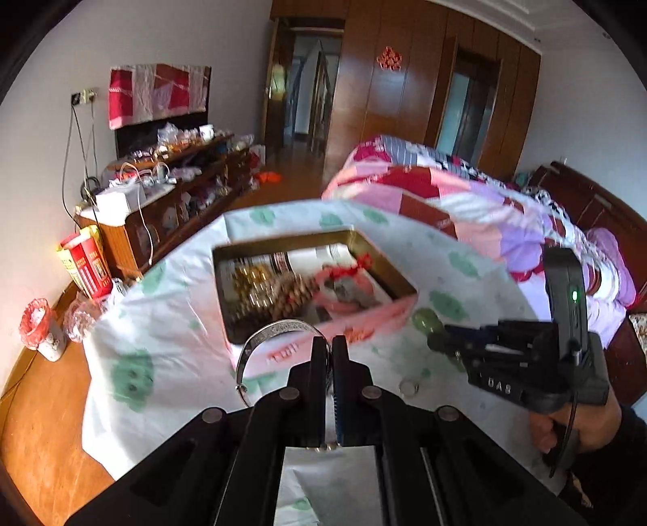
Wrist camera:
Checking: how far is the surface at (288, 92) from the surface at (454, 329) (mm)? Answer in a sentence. They're about 4200 mm apart.
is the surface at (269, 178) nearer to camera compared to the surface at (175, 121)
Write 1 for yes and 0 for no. 0
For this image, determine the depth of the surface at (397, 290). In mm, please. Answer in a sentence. The camera is 283 mm from the surface at (397, 290).
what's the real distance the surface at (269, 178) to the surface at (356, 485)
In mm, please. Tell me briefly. Roughly 2482 mm.
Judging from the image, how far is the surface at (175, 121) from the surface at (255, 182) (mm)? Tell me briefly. About 1032 mm, straight-line.
